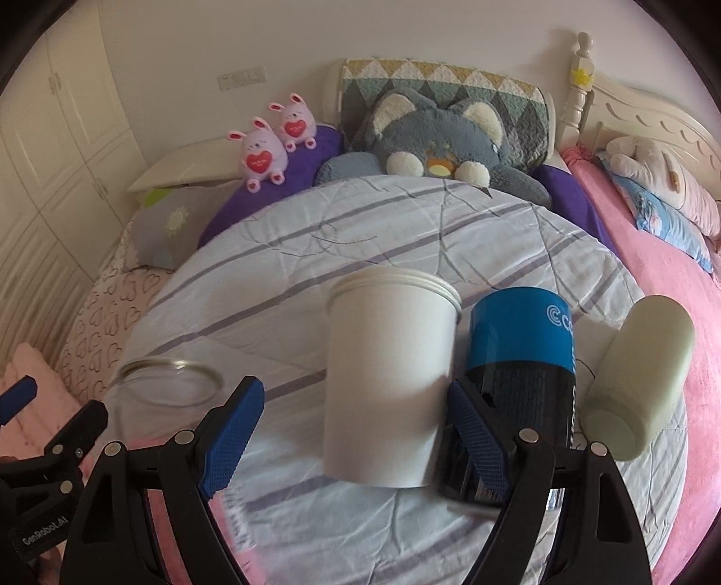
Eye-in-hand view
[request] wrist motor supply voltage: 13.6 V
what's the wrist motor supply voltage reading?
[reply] 13.6 V
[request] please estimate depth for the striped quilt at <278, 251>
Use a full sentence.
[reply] The camera is separated from the striped quilt at <278, 251> by 228 millimetres.
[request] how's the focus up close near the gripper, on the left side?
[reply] a bit blurry
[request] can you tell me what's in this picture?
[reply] a gripper is over a bed with a striped cover, where a white cylindrical container, a blue and black one and a pale green one sit, with plush toys and another bed with pink bedding behind.
